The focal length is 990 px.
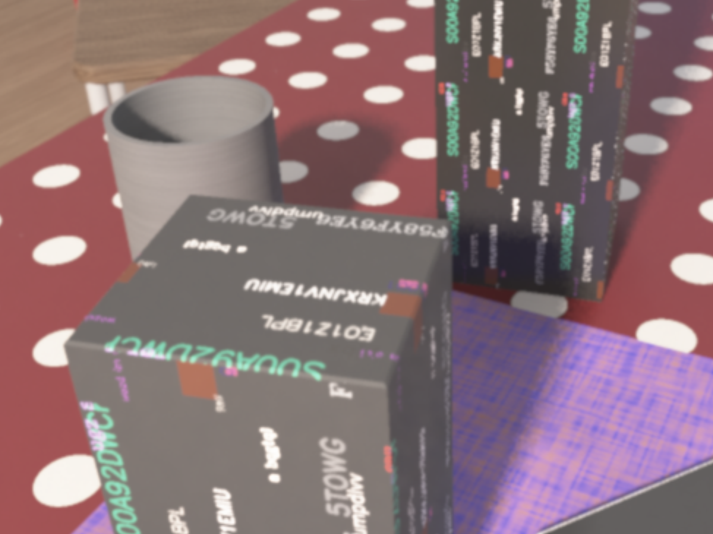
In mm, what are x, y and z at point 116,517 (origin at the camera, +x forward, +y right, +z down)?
(264, -62, 65)

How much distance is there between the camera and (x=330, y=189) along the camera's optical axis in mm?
542

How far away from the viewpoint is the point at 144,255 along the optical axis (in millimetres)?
261

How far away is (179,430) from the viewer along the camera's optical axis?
0.24 m

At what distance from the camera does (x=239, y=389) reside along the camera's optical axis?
22.6 cm

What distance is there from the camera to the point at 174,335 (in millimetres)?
232

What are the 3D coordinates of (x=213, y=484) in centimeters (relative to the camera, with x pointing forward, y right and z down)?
(24.6, -3.5, 5.3)

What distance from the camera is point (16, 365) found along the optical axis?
1.411ft

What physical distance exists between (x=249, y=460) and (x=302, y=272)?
47 mm

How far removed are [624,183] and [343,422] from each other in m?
0.35

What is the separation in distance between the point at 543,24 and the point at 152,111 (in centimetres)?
17.8

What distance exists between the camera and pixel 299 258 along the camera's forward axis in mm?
256

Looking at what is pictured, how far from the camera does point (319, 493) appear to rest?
0.24 metres

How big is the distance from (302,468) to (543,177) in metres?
0.22

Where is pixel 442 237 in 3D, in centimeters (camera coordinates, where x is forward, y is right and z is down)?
(26.1, 2.3, -0.8)

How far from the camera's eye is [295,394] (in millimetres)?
222
